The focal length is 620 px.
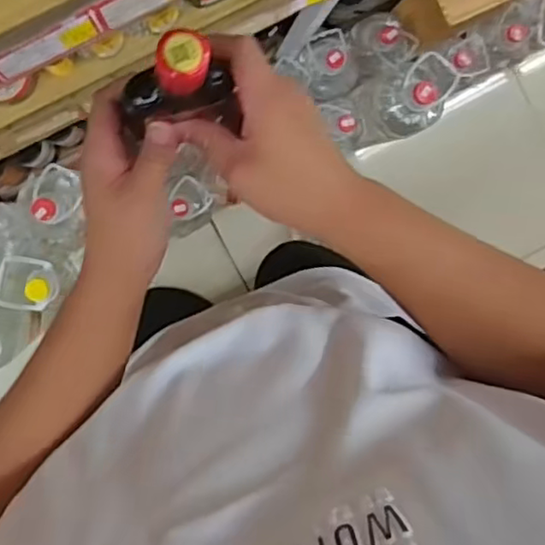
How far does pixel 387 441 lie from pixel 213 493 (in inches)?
3.47

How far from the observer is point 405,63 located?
4.263ft

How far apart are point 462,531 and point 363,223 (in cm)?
19.2

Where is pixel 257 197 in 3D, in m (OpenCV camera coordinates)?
(-0.011, -0.049, 0.384)

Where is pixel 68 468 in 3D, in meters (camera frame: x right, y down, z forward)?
(-0.121, 0.112, 0.370)

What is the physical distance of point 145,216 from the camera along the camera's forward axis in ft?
1.320

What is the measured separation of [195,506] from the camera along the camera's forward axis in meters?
0.308

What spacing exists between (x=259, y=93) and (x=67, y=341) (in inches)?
8.13

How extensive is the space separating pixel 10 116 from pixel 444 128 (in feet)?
4.723

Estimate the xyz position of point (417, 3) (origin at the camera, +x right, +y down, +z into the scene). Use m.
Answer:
(0.290, -0.549, 1.235)

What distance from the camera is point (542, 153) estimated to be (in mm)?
1664

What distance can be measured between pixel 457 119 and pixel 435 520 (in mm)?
1779

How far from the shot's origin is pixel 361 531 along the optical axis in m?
0.251

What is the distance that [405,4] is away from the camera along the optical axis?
125.9 cm

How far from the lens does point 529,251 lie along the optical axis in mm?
1731

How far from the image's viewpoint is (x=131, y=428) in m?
0.380

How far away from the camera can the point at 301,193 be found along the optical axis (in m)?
0.378

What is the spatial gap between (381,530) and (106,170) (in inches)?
10.29
